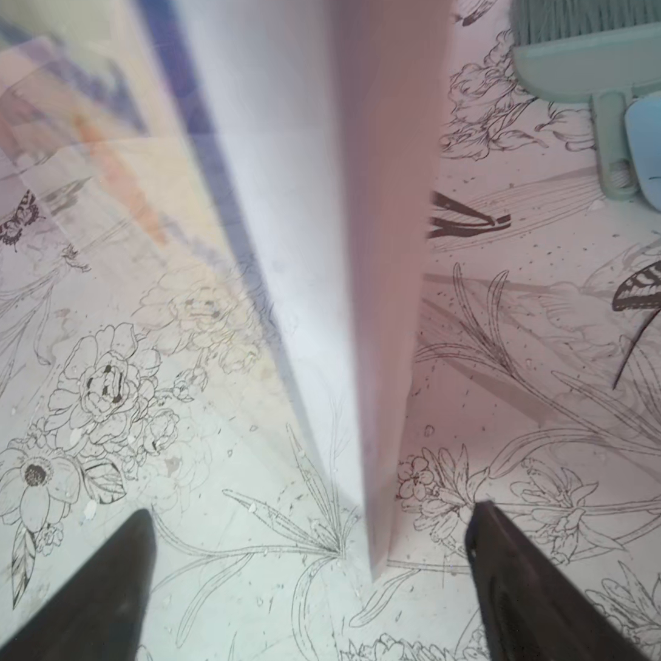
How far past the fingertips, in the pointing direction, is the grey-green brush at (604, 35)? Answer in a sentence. Along the tool axis, the grey-green brush at (604, 35) sits beyond the tool tip by 287mm.
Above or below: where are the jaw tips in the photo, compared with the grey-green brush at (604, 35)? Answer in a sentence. In the photo, the jaw tips are below the grey-green brush at (604, 35).
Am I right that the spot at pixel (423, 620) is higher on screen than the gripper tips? No.
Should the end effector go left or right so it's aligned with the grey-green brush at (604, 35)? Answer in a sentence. From the hand's current position, the grey-green brush at (604, 35) is to the right.
